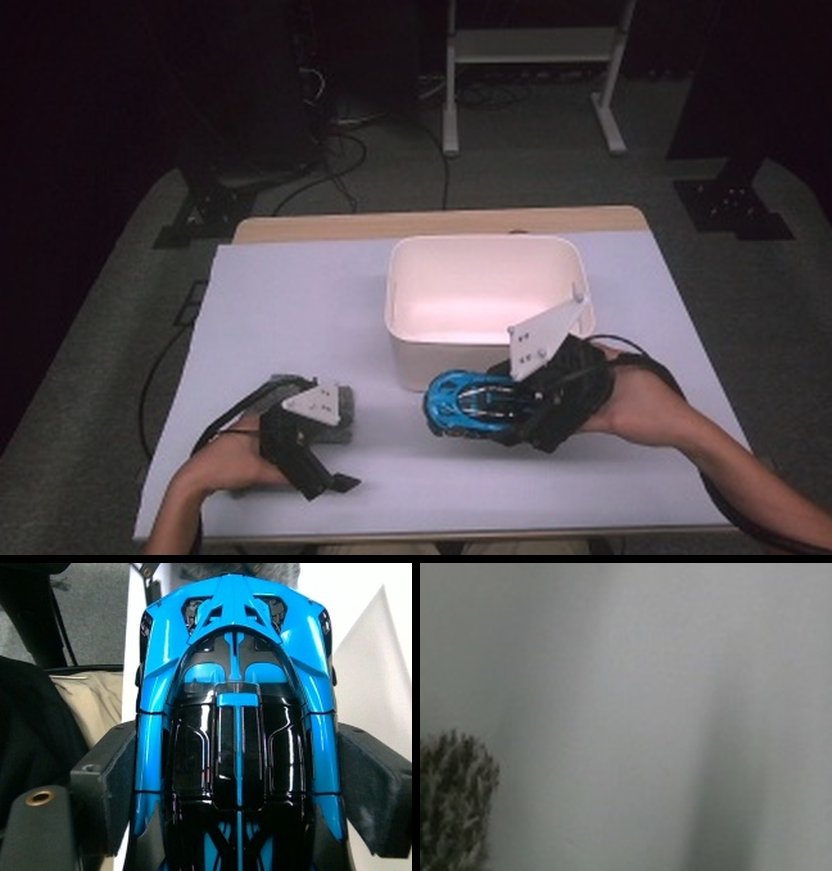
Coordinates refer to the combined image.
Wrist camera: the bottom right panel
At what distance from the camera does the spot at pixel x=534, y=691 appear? 13.5 cm
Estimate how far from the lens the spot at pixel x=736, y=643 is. 15.0 cm
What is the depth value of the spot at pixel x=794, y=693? 15.0 cm
